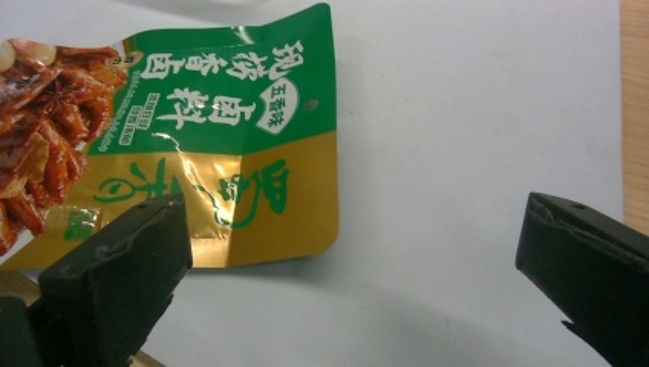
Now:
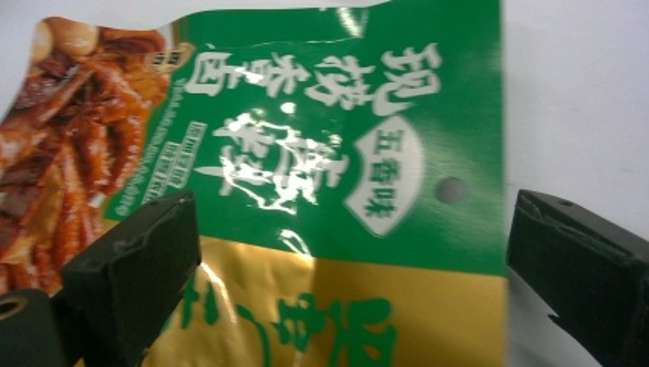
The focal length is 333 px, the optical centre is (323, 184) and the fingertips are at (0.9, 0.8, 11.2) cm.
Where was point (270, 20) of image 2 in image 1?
[197, 35]
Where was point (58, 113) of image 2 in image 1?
[32, 101]
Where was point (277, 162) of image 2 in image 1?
[212, 109]
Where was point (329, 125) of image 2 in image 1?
[243, 88]
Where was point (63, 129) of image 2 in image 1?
[40, 110]
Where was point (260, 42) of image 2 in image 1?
[192, 47]
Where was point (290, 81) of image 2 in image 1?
[215, 66]
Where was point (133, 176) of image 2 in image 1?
[109, 128]
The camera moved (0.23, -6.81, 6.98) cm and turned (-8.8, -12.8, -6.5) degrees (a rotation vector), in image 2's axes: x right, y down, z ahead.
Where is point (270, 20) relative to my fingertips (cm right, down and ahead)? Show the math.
In image 1: (197, 35)
Lens distortion: small
With the camera's turn undone = (197, 35) rotated by (8.8, 12.8, 6.5) degrees = (290, -31)
Shift in y = -31 - 20 = -51 px
Pixels from centre = -31 - 184 = -215 px
Depth = (focal length × move down - pixels from centre × move ahead) / shift = (333 × (-6.81) - (-215) × 6.98) / (-51) = (-2267.73 - (-1500.7)) / (-51) = -767.03 / (-51) = 15.0 cm
Right of the camera = (x - centre x) × depth / focal length = (270 - 323) × 15.0 / 333 = -2.4 cm
Down from the camera = (y - centre y) × depth / focal length = (20 - 184) × 15.0 / 333 = -7.4 cm
From the fingertips = (right, down, depth) - fingertips = (-2.4, -7.4, 15.0) - (0.9, 0.8, 11.2) = (-3.3, -8.2, 3.8) cm
Would the fingertips close on that exact spot? no
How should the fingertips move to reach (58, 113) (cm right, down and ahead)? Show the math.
In image 1: (32, 101)
Lens distortion: small
With the camera's turn undone = (32, 101) rotated by (8.8, 12.8, 6.5) degrees = (144, 35)
Shift in x = 144 - 58 = 86 px
Pixels from centre = 144 - 323 = -179 px
Depth = (focal length × move right - pixels from centre × move ahead) / shift = (333 × 0.23 - (-179) × 6.98) / 86 = (76.59 - (-1249.42)) / 86 = 1326.01 / 86 = 15.4 cm
Right of the camera = (x - centre x) × depth / focal length = (58 - 323) × 15.4 / 333 = -12.3 cm
Down from the camera = (y - centre y) × depth / focal length = (113 - 184) × 15.4 / 333 = -3.3 cm
From the fingertips = (right, down, depth) - fingertips = (-12.3, -3.3, 15.4) - (0.9, 0.8, 11.2) = (-13.2, -4.1, 4.2) cm
Would the fingertips close on that exact spot? no
